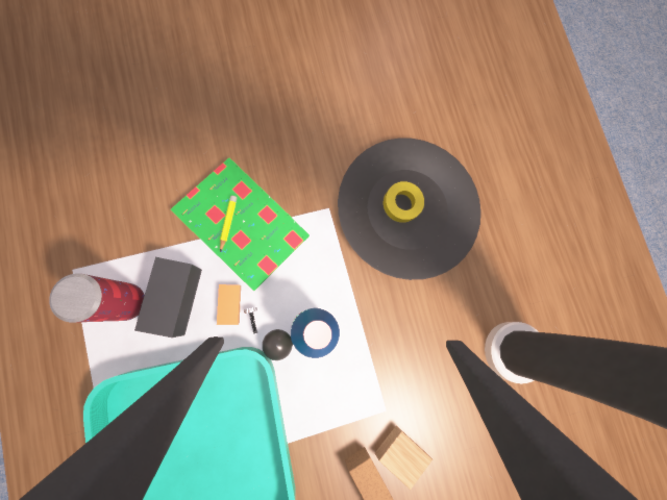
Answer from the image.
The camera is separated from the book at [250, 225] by 56.1cm.
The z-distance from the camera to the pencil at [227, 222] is 54.9cm.
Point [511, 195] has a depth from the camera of 63.3cm.
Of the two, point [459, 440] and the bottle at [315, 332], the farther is point [459, 440].
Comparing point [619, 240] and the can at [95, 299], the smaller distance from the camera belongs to the can at [95, 299].
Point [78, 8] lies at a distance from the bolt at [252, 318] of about 57.4cm.
